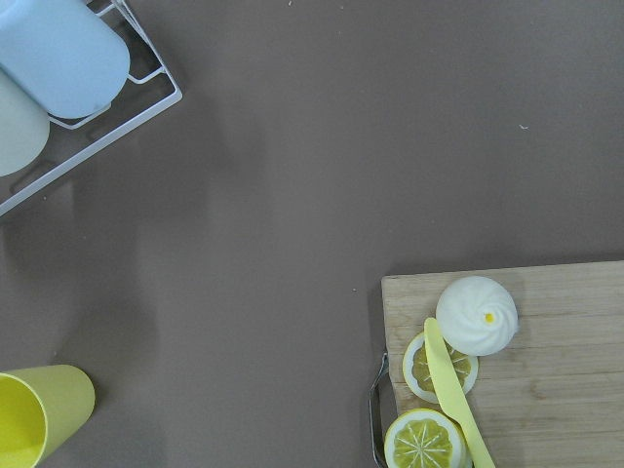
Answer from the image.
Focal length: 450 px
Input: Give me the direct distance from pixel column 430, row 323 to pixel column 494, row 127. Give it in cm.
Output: 17.7 centimetres.
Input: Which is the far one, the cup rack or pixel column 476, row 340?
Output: The cup rack.
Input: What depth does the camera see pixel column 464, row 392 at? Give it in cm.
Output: 35.1 centimetres.
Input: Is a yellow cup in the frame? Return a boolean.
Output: True
